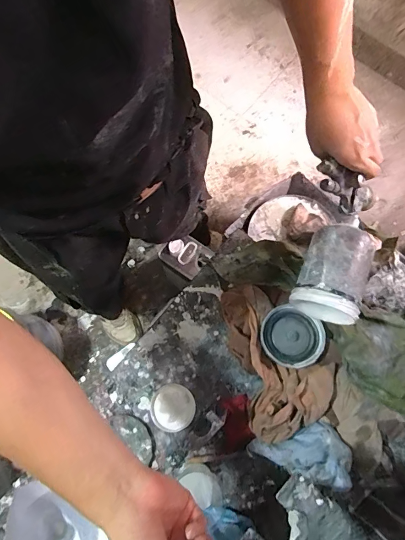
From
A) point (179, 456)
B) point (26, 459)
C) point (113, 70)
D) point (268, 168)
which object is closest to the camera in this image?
point (113, 70)

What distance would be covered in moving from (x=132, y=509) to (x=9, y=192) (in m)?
0.32

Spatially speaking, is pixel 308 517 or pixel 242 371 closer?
pixel 308 517

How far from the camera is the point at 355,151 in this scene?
447 mm

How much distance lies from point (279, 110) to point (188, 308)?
1.18m

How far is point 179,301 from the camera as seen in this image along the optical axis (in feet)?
2.03

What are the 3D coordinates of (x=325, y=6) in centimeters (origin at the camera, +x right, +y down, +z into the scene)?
(12.5, -26.6, 36.2)

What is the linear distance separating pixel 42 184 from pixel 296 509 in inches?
15.71

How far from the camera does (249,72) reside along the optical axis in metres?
1.54

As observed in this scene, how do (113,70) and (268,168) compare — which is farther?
(268,168)

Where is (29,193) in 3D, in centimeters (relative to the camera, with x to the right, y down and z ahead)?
(-17.2, -7.6, 35.6)

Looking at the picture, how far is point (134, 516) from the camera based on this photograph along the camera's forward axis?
12.75 inches

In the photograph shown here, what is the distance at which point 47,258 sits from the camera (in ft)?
1.71

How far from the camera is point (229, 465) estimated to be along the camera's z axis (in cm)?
55.0

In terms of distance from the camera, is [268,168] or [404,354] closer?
[404,354]

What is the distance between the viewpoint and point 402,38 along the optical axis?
55.44 inches

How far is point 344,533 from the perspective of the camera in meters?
0.29

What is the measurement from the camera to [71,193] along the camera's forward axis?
1.244ft

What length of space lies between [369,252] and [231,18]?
60.31 inches

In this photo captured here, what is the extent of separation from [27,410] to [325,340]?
42.9 centimetres

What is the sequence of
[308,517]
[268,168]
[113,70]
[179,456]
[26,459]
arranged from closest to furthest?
[113,70], [26,459], [308,517], [179,456], [268,168]

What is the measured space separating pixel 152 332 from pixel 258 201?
59.1cm

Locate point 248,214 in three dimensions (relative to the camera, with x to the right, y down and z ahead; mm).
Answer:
(132, -159, 1029)
